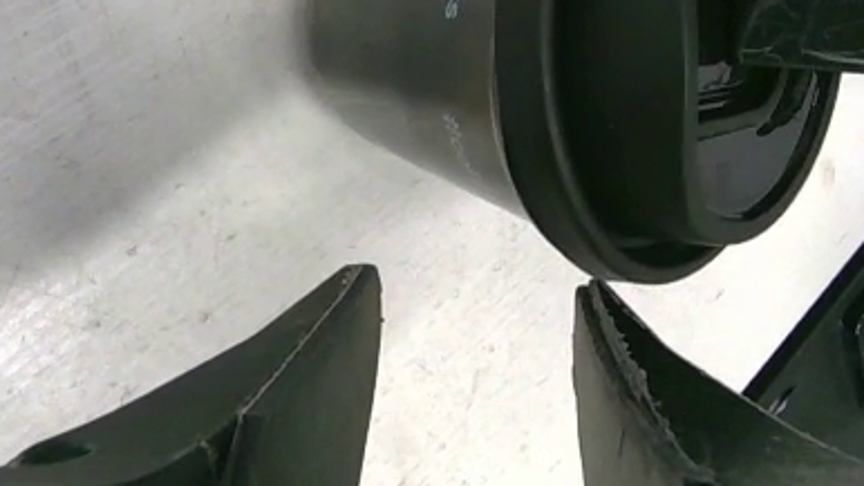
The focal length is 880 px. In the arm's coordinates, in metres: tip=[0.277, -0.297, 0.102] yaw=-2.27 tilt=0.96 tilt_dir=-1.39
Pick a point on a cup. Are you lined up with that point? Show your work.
Cup: at (442, 14)
Where the gripper would land if it went straight down: (246, 205)
Offset right in the image ≈ 0.005 m
Offset up in the image ≈ 0.046 m
Image right, in the arm's axes = (cos(yaw), sin(yaw)) = (cos(-2.27), sin(-2.27)) = (-0.644, -0.765)
Image up, in the arm's axes = (-sin(yaw), cos(yaw)) = (0.765, -0.644)
Move = offset right * image right + offset up * image up = 0.005 * (-0.644, -0.765) + 0.046 * (0.765, -0.644) = (0.032, -0.033) m
Target = tip + move = (0.277, -0.297) + (0.032, -0.033) = (0.309, -0.330) m
Distance to move = sqrt(0.032^2 + (-0.033)^2) = 0.046 m
Lined up (within 0.02 m)? 0.046 >= 0.02, so no
